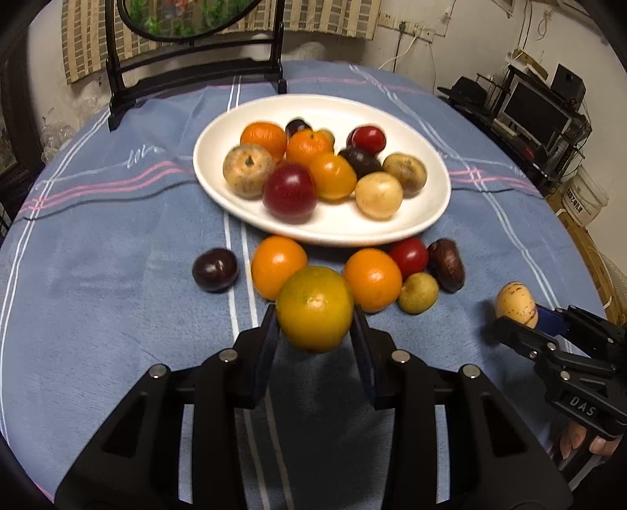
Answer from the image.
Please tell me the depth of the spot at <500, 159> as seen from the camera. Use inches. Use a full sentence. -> The range from the camera to the spot at <500, 159> is 12.9 in.
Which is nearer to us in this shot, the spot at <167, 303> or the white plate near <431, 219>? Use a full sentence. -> Of the spot at <167, 303> and the white plate near <431, 219>, the shallower in depth is the spot at <167, 303>.
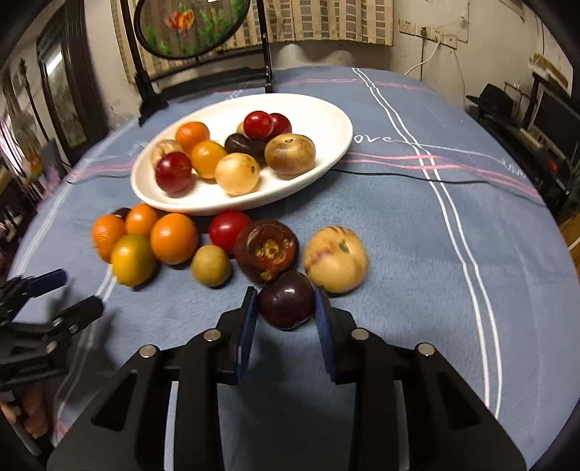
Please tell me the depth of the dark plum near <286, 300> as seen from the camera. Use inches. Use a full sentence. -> The range from the camera to the dark plum near <286, 300> is 4.4 in.
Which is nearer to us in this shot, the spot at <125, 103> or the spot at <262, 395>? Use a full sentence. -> Of the spot at <125, 103> and the spot at <262, 395>, the shallower in depth is the spot at <262, 395>.
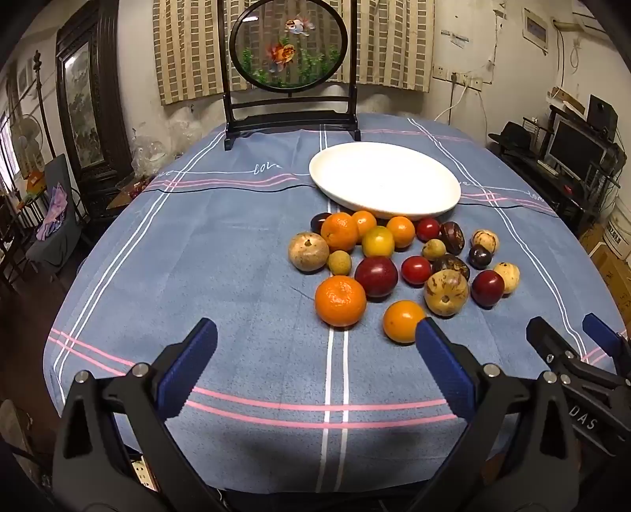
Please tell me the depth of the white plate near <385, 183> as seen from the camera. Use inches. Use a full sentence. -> The range from the camera to the white plate near <385, 183> is 15.4 in.
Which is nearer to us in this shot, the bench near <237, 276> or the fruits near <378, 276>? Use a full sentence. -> Of the bench near <237, 276> and the fruits near <378, 276>, the shallower in depth is the fruits.
